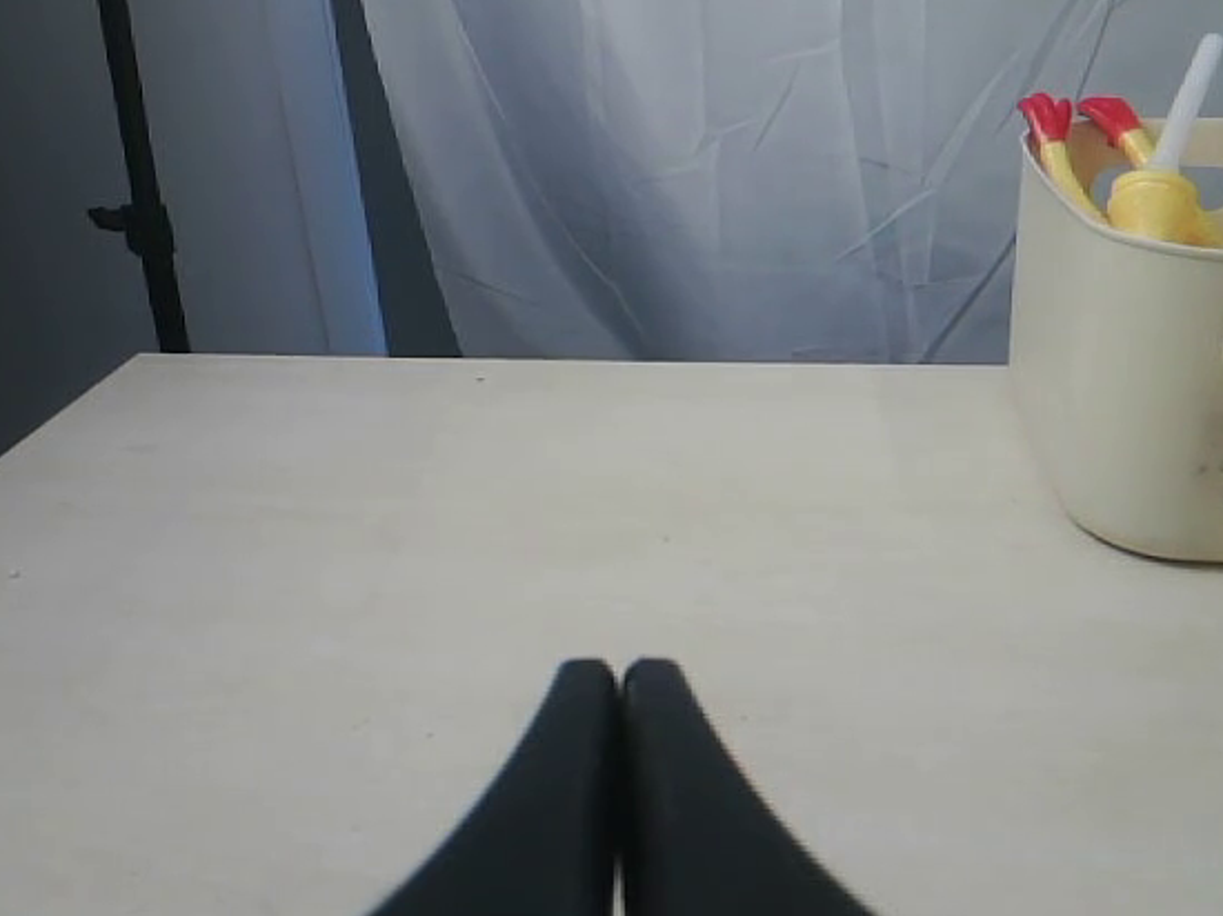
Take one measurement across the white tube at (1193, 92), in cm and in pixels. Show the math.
Physical size ≈ 7.1 cm
Endpoints: (1161, 170), (1217, 35)
Size in pixels = √((1217 − 1161)² + (170 − 35)²) = 146 px
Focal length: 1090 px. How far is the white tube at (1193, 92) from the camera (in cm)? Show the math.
Depth = focal length × physical size ÷ size in pixels = 1090 × 7.1 ÷ 146 = 53.0 cm
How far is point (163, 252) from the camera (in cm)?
82.1
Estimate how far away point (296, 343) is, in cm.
114.4
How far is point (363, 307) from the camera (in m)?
1.095
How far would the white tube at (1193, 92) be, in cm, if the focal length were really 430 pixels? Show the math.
Depth = focal length × physical size ÷ size in pixels = 430 × 7.1 ÷ 146 = 20.9 cm
